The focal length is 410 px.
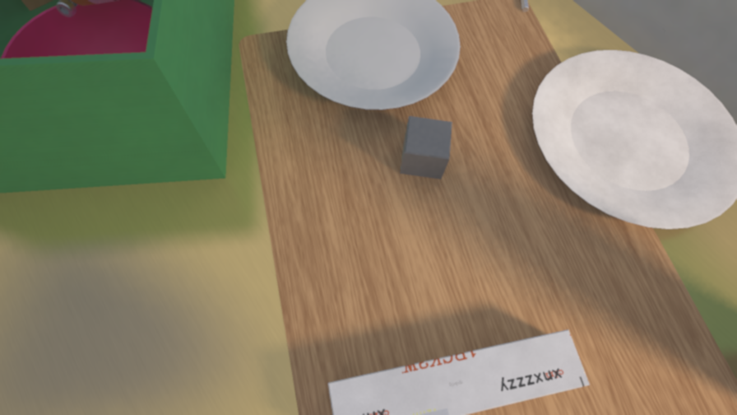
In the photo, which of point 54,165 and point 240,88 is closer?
point 54,165

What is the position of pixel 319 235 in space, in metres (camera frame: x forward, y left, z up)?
(0.408, 0.048, -0.027)

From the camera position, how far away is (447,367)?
1.075 ft

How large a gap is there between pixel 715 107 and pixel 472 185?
0.297m

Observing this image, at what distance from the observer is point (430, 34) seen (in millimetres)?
506

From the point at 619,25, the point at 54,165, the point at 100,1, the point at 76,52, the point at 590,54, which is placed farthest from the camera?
the point at 619,25

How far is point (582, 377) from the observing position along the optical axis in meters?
0.328

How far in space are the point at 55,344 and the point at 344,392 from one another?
0.845 feet

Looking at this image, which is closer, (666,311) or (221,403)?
(221,403)

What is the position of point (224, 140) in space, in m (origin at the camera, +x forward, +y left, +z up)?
(0.435, 0.151, 0.070)

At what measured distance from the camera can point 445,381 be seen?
0.323 metres

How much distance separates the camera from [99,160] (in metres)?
0.379

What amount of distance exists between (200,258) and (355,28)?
12.98 inches

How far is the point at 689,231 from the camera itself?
42.4 cm

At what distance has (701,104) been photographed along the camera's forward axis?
18.57 inches

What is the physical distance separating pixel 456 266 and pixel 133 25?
1.421 feet

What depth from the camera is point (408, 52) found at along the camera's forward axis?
19.77 inches
